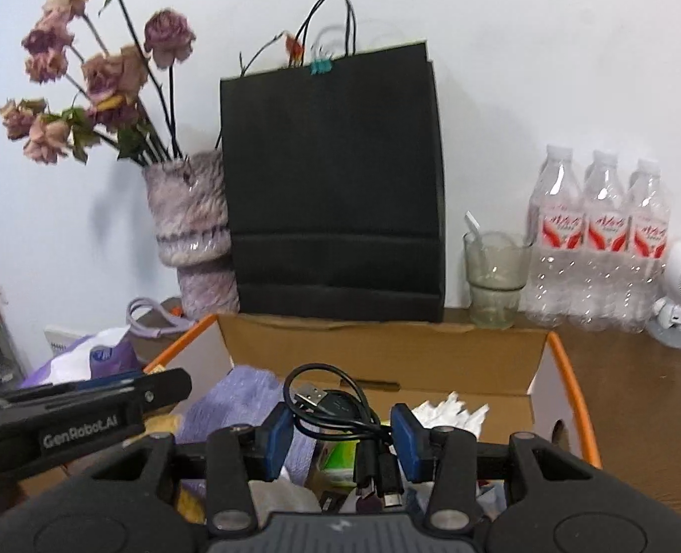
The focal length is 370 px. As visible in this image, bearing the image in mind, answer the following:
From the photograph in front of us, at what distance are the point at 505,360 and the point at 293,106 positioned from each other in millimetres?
341

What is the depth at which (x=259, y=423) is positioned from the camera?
0.251m

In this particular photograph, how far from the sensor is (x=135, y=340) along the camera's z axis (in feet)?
1.616

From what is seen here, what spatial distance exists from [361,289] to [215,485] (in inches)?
14.38

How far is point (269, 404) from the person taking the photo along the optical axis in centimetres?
27.7

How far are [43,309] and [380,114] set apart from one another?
1200mm

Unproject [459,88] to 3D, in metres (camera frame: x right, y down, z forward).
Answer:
(0.147, -0.241, 0.406)

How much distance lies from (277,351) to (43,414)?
11.22 inches

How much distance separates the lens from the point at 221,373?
375mm

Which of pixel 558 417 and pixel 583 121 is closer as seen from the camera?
pixel 558 417

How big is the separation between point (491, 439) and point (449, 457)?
22.9 centimetres

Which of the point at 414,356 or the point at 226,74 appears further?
the point at 226,74

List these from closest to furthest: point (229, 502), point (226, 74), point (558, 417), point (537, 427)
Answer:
point (229, 502) < point (558, 417) < point (537, 427) < point (226, 74)

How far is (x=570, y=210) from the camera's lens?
0.368 meters

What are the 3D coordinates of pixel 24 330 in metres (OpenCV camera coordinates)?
(-1.258, 0.160, 1.058)

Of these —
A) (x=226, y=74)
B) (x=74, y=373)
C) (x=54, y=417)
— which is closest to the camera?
(x=54, y=417)

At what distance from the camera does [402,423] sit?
0.111 meters

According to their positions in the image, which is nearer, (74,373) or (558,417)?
(558,417)

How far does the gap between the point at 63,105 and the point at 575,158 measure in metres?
0.991

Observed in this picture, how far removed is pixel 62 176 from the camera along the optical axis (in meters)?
0.690

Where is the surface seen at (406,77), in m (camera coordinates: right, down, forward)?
(0.063, -0.197, 0.320)

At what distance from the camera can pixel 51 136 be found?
0.347 m

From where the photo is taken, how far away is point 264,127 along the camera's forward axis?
39.9 centimetres
